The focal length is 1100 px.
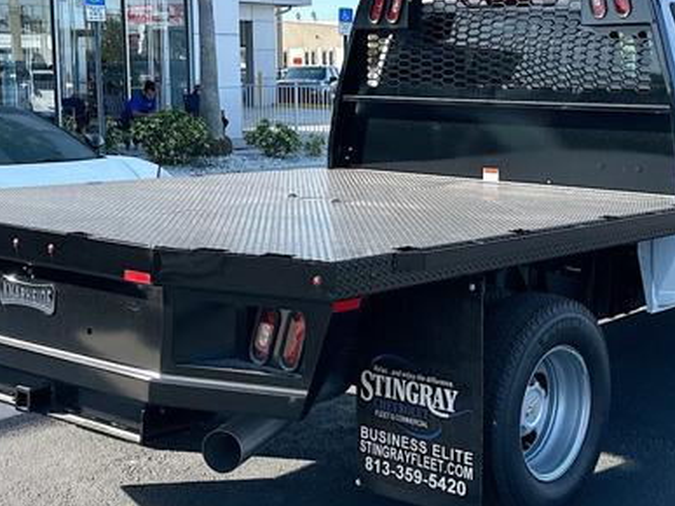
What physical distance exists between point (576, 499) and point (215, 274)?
2023 millimetres

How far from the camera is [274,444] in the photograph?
17.7ft

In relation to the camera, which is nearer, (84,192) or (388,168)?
(84,192)

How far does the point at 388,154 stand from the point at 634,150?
1.60 meters

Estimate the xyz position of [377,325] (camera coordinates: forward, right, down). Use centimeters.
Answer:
(390, 14, 25)

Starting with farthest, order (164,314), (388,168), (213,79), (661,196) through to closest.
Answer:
(213,79) → (388,168) → (661,196) → (164,314)

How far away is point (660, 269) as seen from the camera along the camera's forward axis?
5148 millimetres

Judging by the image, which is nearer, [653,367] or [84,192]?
[84,192]

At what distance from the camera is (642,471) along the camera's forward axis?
488cm

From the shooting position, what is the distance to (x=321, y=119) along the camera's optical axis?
24124 mm

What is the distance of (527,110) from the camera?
5763 millimetres

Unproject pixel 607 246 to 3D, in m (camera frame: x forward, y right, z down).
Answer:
(4.20, 1.04, -0.02)

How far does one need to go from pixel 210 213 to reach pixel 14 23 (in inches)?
605

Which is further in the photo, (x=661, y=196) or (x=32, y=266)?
(x=661, y=196)

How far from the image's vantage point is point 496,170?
5.91 m

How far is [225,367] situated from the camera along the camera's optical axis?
3.55 metres

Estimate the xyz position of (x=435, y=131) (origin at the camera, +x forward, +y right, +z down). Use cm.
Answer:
(619, 55, -68)

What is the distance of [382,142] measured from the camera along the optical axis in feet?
21.3

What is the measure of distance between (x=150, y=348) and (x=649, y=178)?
276 centimetres

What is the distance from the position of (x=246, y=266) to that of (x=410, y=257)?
49 cm

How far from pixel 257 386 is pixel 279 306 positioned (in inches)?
12.0

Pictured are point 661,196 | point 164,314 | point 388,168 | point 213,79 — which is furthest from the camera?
point 213,79

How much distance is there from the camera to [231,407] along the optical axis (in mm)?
3505
